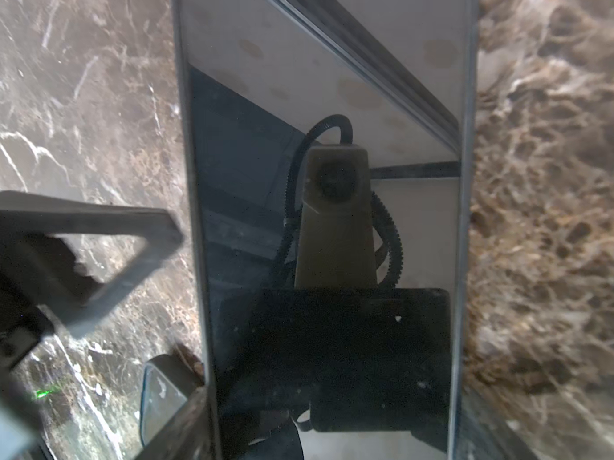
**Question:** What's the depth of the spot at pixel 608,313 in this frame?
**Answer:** Close to 2.7 inches.

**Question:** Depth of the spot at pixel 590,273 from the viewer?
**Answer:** Roughly 2.7 inches from the viewpoint.

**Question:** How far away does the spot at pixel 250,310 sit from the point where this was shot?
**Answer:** I'd estimate 3.3 inches.

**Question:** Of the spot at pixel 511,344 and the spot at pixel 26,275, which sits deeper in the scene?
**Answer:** Probably the spot at pixel 26,275.

